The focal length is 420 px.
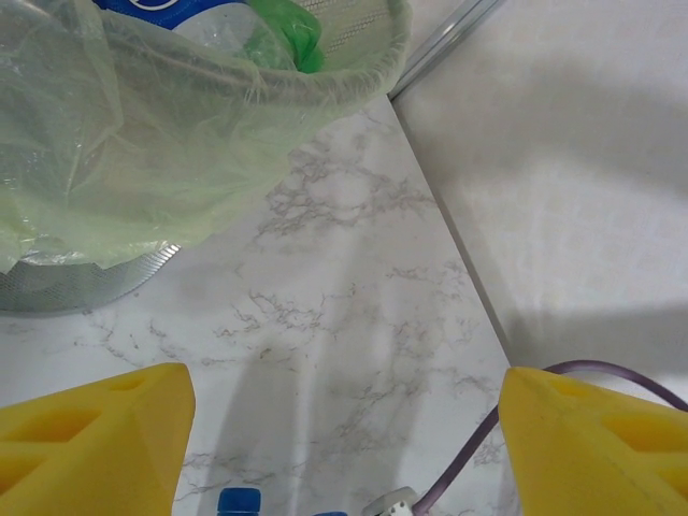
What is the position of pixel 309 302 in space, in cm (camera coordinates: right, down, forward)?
(-3.7, 5.1, 46.6)

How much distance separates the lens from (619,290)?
1.973 ft

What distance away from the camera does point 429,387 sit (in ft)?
1.734

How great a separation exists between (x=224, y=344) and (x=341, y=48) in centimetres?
26.8

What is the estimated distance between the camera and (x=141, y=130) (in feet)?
0.361

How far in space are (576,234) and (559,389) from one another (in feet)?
2.104

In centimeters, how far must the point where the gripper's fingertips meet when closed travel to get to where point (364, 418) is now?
38.0

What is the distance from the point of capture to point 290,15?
21.9 cm

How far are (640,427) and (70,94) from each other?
0.132 metres

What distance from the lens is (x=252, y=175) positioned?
171mm

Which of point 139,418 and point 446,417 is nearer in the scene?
point 139,418

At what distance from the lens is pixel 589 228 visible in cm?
62.2

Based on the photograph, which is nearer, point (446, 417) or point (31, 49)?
point (31, 49)

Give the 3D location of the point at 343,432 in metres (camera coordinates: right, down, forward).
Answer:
(0.001, 0.178, 0.423)

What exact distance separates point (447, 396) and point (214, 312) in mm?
324

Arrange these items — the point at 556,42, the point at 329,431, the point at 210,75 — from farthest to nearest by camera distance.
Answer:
the point at 556,42
the point at 329,431
the point at 210,75

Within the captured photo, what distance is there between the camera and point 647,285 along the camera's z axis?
0.576 metres

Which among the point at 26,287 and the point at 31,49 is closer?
the point at 31,49

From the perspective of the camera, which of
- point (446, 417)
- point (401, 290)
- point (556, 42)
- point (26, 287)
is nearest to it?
point (26, 287)

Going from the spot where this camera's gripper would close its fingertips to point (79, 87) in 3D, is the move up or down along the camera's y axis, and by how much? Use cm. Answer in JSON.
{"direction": "up", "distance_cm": 6.8}

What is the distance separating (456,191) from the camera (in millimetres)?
775

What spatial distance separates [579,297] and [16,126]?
706 mm

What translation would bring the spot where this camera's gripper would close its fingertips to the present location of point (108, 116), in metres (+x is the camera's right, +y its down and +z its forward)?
(-0.059, -0.064, 0.007)

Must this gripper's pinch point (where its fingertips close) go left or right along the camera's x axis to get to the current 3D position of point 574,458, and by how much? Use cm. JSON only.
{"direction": "right", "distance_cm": 3.6}

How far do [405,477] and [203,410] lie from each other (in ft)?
0.773

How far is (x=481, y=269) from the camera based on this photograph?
0.754 m

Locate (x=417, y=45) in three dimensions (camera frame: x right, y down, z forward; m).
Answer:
(0.135, -0.380, 0.755)
